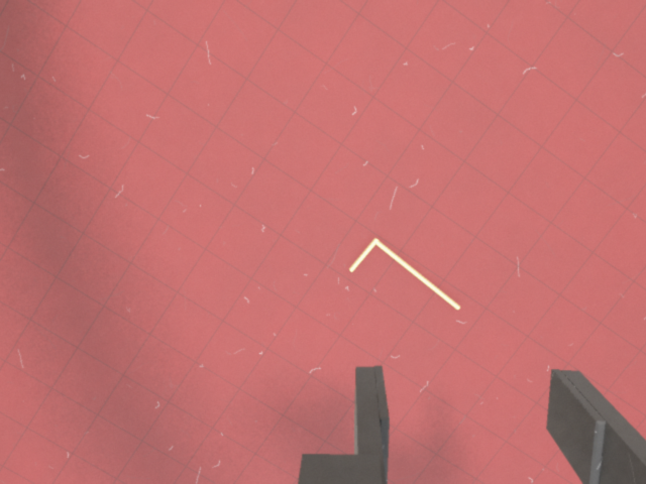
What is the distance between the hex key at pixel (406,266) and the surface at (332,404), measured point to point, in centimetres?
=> Close to 10.7 centimetres.
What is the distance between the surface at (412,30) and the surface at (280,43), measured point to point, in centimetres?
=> Close to 7.9 centimetres.
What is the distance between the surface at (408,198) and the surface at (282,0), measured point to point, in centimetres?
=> Close to 13.9 centimetres.
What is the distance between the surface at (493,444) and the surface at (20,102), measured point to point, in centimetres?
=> Close to 37.3 centimetres.
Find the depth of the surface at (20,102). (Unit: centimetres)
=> It's about 36.8 centimetres away.
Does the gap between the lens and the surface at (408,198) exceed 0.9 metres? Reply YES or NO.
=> NO
